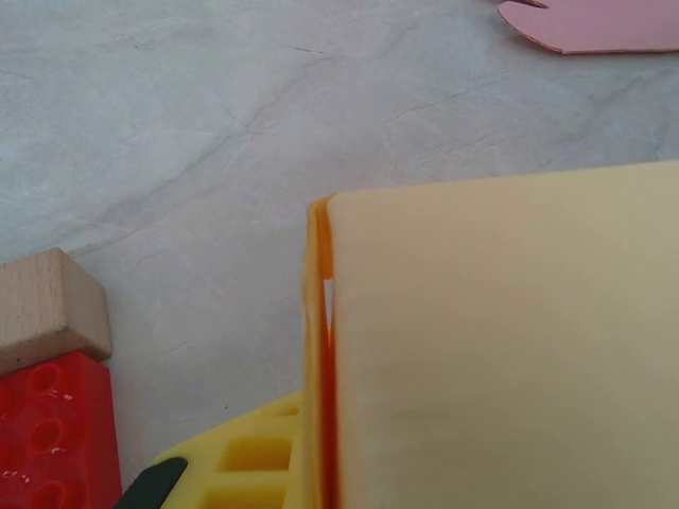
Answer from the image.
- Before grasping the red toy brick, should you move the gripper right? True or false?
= False.
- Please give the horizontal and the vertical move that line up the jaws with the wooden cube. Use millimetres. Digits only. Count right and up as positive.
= -84, +6
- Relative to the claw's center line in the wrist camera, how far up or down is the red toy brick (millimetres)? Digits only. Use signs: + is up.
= -21
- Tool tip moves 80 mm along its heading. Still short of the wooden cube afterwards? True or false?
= False.
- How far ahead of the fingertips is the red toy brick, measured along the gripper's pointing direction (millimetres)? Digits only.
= 14
